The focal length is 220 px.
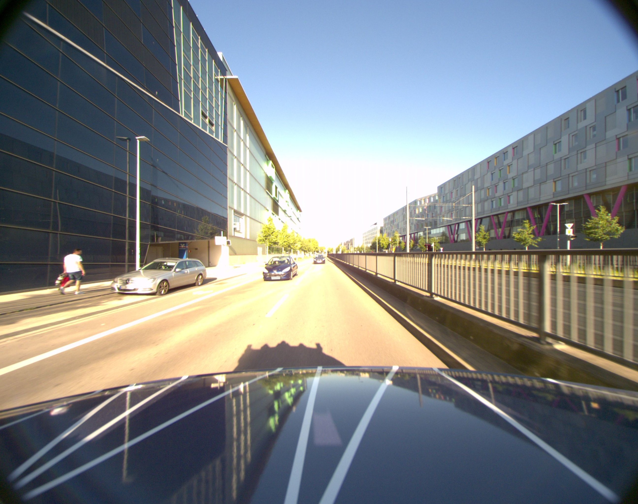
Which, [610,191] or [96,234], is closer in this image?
[96,234]

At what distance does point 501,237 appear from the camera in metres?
58.3

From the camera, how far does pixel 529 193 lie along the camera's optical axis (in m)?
49.8

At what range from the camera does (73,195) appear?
10475mm

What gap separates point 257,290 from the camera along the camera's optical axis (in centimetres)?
1059

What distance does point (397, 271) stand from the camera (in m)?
7.10

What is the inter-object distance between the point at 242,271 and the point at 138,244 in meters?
8.65

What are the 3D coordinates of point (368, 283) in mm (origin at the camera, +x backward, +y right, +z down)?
(-10705, 2317, 1362)

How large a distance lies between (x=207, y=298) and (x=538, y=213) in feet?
221

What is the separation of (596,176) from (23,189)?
215ft

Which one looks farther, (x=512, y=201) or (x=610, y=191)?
(x=512, y=201)

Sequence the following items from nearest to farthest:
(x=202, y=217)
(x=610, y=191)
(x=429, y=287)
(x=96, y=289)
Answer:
1. (x=429, y=287)
2. (x=96, y=289)
3. (x=202, y=217)
4. (x=610, y=191)

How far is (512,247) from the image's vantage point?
179ft

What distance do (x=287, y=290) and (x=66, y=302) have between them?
7904 millimetres

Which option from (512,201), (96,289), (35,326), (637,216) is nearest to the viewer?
(35,326)

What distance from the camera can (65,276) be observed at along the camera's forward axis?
334 inches

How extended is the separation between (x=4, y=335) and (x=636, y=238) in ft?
199

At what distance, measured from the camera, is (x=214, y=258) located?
27300 mm

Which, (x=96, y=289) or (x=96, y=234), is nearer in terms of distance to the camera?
(x=96, y=289)

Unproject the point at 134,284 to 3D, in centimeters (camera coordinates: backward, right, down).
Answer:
(-833, -693, 111)

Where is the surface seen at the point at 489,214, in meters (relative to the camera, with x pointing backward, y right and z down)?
(-61.82, 46.77, -11.08)

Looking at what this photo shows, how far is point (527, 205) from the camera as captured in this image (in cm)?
5052

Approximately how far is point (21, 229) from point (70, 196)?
242 cm
